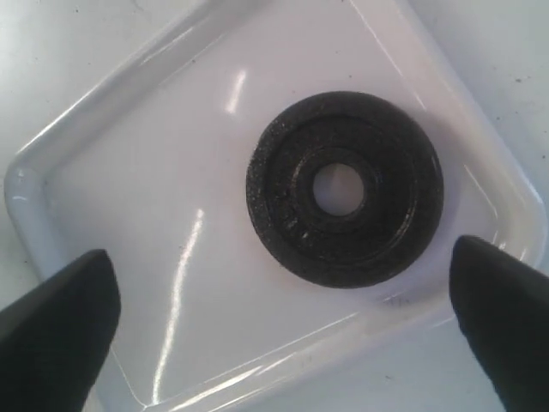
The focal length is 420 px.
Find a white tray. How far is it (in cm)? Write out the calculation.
Position in the image: (154, 215)
Edges: (180, 21), (351, 360)
Apparent size = √((351 - 180)² + (360 - 21)²) = 380 px
Actual size ≈ 21.2 cm
Distance from the camera = focal length × actual size / apparent size = 420 × 21.2 / 380 = 23.4 cm
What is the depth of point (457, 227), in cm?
20.0
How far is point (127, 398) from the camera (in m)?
0.253
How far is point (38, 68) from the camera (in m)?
0.291
